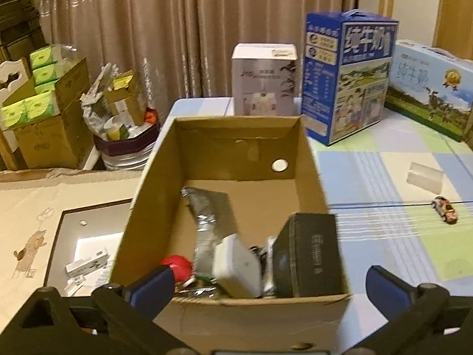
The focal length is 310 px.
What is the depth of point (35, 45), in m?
1.274
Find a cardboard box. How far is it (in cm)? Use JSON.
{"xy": [349, 48], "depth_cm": 53.2}
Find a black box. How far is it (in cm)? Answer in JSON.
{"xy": [305, 248], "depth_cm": 26.6}
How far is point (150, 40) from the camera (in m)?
1.450
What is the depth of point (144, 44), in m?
1.450
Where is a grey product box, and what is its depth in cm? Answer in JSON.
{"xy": [262, 68], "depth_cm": 59.5}
